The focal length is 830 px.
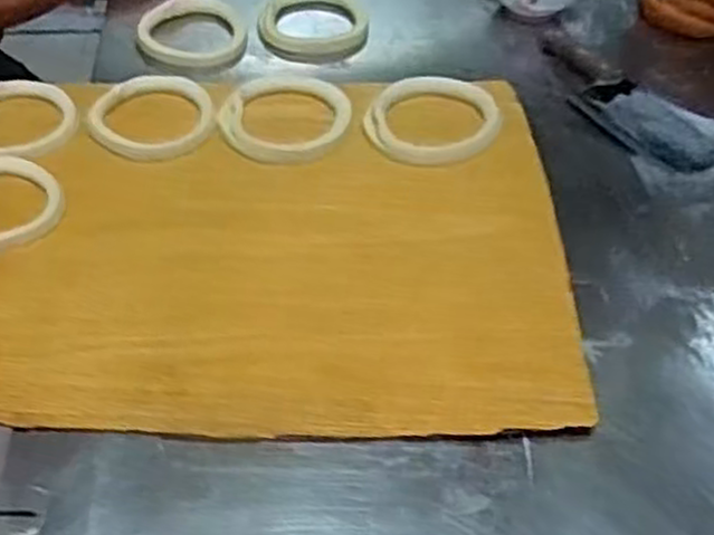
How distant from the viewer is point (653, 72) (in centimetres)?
120.1

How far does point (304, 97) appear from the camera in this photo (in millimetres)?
1082

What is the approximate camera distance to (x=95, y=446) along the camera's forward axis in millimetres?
710

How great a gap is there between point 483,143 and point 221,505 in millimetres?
560

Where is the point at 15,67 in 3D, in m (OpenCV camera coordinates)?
(-0.622, -0.367, 1.465)

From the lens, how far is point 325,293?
2.812 feet

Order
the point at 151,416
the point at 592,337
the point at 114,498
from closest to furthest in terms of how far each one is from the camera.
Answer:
1. the point at 114,498
2. the point at 151,416
3. the point at 592,337

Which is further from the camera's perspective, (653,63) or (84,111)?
(653,63)

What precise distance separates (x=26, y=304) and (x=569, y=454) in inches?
20.85

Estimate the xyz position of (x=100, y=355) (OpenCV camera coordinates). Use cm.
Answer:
(-25.0, 8.6, 78.1)

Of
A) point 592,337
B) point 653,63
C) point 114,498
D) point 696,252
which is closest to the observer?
point 114,498

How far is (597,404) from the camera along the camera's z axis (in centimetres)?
78.6

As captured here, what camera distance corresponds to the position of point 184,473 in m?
0.703

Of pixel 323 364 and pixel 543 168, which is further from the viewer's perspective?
pixel 543 168

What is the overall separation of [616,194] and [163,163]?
51.0cm

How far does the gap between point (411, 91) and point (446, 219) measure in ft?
0.700

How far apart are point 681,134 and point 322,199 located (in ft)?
1.444

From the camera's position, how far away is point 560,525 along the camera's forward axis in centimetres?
70.9

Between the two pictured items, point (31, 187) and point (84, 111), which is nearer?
point (31, 187)

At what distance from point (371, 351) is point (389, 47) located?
55.7 centimetres

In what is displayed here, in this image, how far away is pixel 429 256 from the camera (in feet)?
2.972

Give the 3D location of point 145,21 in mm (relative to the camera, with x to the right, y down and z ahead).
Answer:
(-310, -358, 1213)

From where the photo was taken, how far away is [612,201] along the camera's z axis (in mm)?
1010
